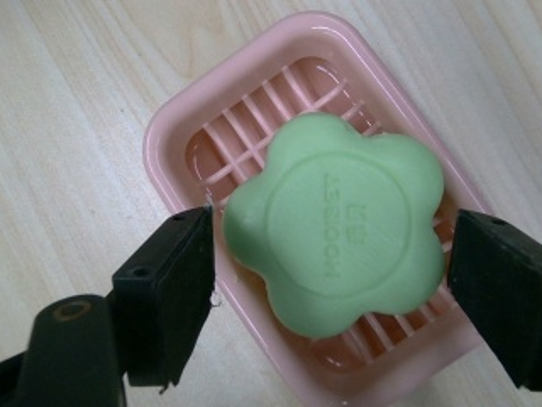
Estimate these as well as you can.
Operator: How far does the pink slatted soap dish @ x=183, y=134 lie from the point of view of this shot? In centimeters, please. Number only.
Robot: 12.8
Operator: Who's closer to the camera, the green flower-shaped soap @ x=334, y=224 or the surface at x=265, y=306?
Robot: green flower-shaped soap @ x=334, y=224
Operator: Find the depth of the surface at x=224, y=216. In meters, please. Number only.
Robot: 0.107
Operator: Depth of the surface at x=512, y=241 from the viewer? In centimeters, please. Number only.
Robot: 7.1
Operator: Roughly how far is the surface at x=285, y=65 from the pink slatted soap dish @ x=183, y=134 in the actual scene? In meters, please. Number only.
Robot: 0.042
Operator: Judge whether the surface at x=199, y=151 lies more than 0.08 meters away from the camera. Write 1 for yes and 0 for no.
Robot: 1
